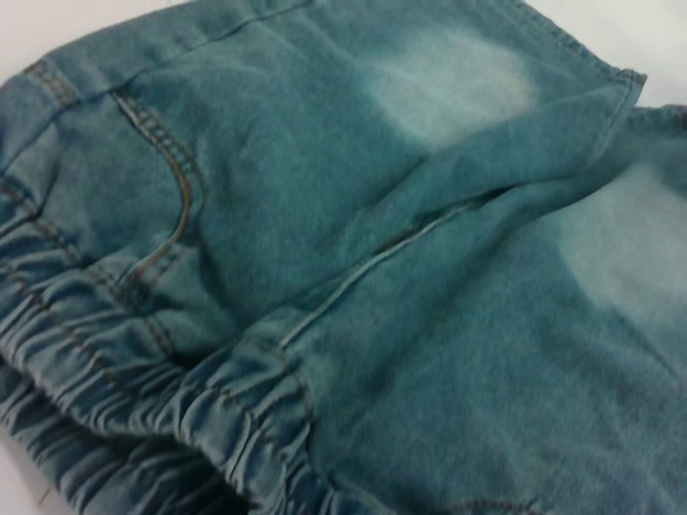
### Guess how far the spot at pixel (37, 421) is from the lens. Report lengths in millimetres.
Around 200 mm

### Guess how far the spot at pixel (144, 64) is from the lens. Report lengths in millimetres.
Around 307 mm

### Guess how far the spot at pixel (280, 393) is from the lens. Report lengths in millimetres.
Around 223 mm

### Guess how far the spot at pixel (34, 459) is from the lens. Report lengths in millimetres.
Around 195 mm

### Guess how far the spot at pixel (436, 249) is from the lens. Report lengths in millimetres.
Around 296 mm

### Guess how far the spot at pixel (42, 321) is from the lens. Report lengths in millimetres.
Around 212 mm

